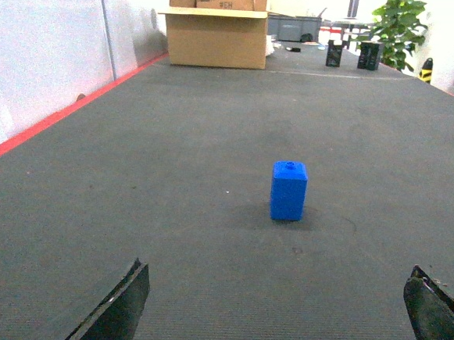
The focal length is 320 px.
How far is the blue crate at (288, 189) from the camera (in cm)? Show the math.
Physical size ≈ 8.3 cm
Endpoints: (286, 219), (291, 161)
Size in pixels = √((291 - 286)² + (219 - 161)²) = 58 px
Depth = focal length × physical size / size in pixels = 320 × 8.3 / 58 = 45.8 cm
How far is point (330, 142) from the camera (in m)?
0.724
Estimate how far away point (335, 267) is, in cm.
37.6
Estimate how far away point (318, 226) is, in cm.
44.2
